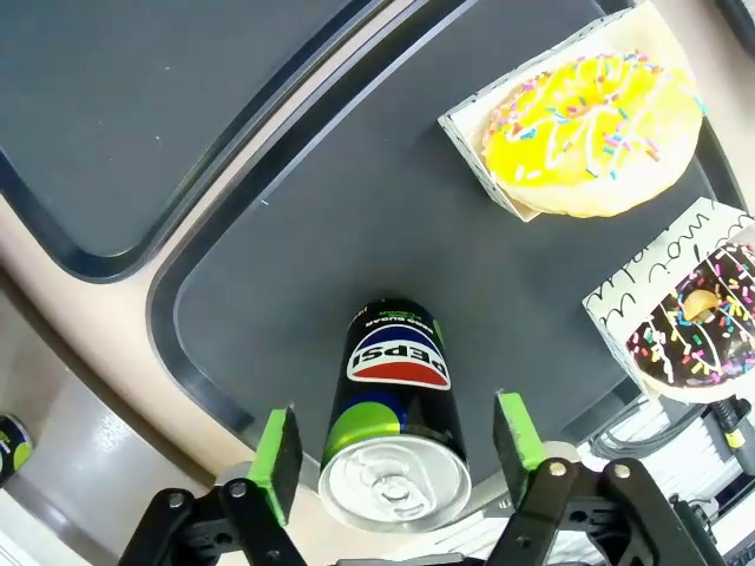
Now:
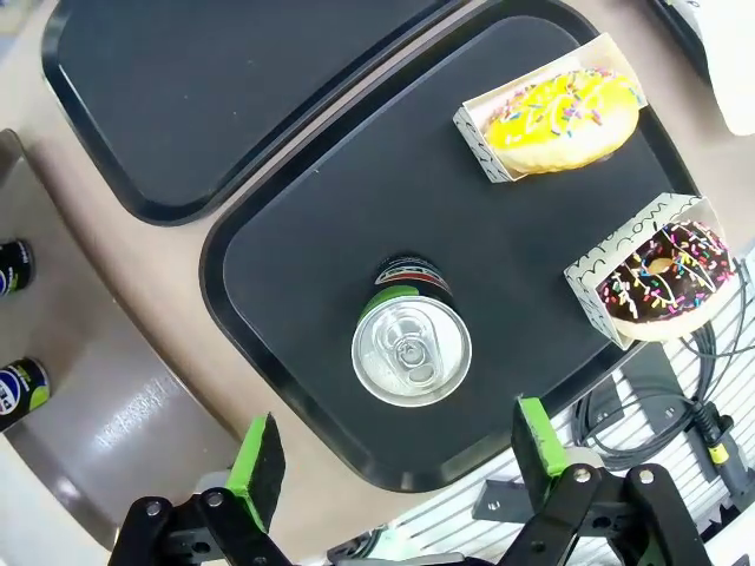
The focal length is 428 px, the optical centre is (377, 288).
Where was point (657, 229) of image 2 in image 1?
[700, 258]
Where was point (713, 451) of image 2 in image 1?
[729, 436]
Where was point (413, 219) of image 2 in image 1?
[394, 254]
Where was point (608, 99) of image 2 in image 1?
[666, 118]
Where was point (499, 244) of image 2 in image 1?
[504, 276]
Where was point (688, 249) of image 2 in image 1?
[738, 292]
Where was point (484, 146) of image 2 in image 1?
[483, 172]
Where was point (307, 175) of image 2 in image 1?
[255, 207]
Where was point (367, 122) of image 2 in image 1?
[324, 132]
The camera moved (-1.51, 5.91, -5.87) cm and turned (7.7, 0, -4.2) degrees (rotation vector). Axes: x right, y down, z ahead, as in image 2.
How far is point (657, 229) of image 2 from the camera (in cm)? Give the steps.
Match in image 1: (700, 258)
Lens distortion: too large to triangulate
Estimated depth ≈ 23.5 cm
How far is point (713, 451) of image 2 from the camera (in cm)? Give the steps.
Match in image 1: (729, 436)
Lens distortion: too large to triangulate
Estimated depth ≈ 44.5 cm
